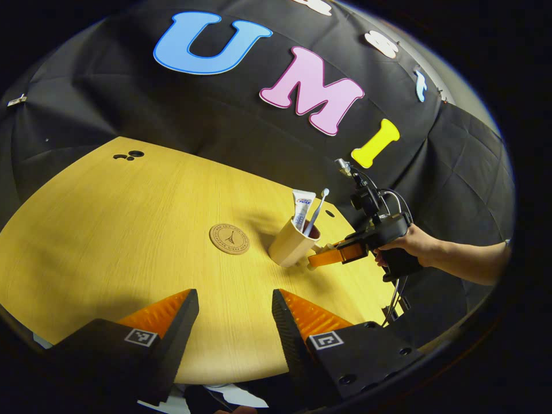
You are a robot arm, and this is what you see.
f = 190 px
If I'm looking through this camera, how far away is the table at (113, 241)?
Around 20.0 centimeters.
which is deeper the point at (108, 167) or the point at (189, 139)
The point at (189, 139).
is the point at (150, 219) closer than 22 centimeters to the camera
No.
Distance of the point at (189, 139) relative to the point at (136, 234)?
Around 46.4 centimeters.
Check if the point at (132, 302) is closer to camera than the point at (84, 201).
Yes.
